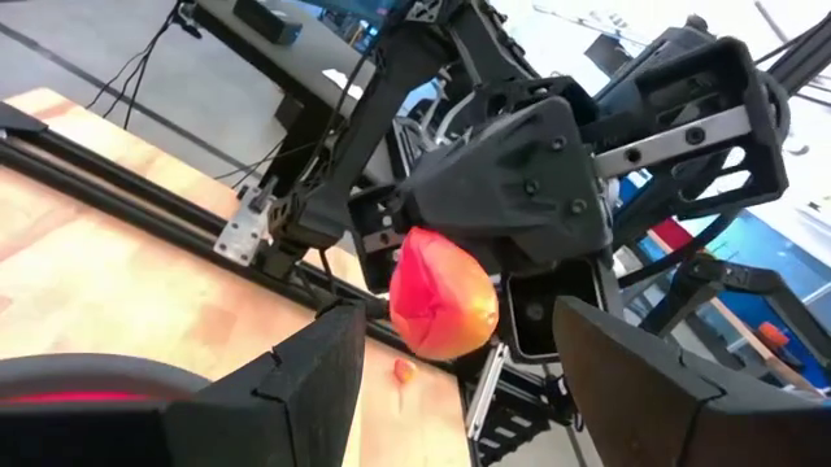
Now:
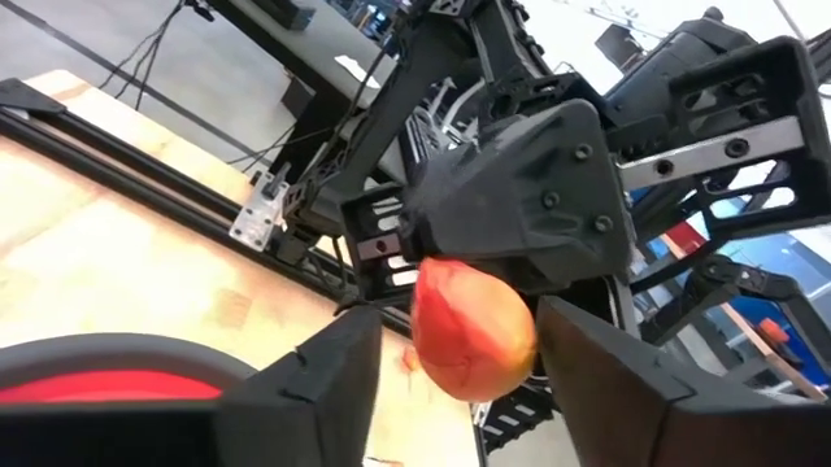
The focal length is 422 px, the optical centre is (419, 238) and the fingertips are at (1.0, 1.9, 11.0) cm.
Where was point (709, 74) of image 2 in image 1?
[668, 71]
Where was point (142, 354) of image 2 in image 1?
[111, 376]
